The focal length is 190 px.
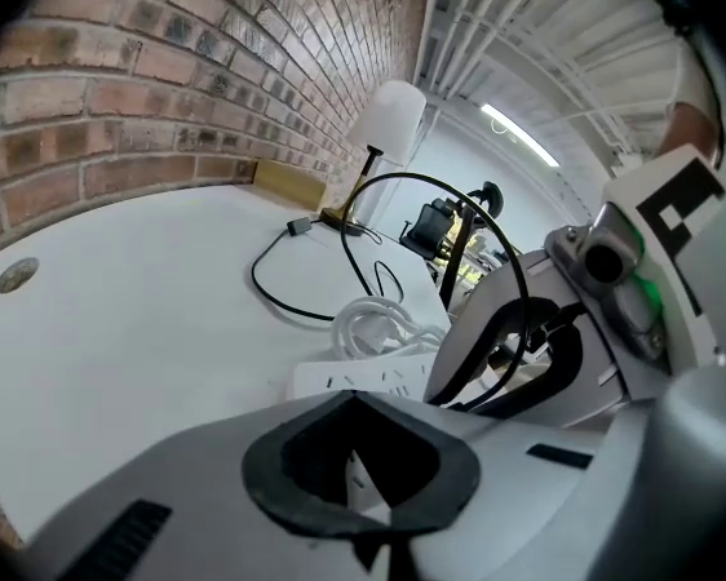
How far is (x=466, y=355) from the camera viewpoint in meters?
0.10

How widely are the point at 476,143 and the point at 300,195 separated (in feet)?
12.13

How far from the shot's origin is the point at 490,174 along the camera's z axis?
9.137ft

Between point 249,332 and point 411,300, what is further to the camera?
point 411,300

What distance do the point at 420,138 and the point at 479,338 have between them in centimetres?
372.5

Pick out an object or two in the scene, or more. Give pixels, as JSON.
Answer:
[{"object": "white power strip", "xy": [362, 380]}]

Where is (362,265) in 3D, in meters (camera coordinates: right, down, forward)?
(-0.001, -0.048, 0.366)

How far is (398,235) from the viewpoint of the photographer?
136.62 inches

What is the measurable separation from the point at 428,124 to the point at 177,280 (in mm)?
3801

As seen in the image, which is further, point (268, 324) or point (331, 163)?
point (331, 163)

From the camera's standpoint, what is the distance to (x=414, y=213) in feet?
10.79

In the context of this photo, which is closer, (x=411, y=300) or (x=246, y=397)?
(x=246, y=397)

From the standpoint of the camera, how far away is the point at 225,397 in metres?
0.10

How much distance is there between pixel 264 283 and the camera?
0.20 meters

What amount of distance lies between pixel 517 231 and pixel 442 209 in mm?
1805

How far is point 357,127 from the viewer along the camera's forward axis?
0.36 meters

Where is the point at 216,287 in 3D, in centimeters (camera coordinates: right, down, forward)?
(-14.2, -0.4, 16.1)

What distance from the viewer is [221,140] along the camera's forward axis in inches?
12.25
